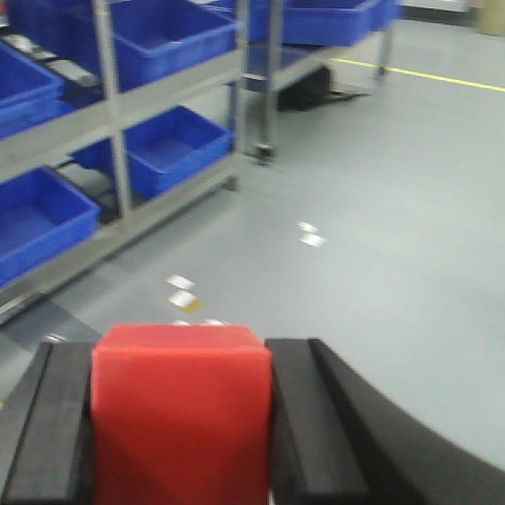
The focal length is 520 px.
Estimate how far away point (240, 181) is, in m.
2.241
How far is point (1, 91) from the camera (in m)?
1.519
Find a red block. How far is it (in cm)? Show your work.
Pixel: (182, 394)
Edges: (92, 415), (269, 415)
Apparent size = 269 - 92 = 177 px
True size ≈ 3.2 cm
Depth = focal length × true size / apparent size = 520 × 3.2 / 177 = 9.4 cm
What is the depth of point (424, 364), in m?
1.393
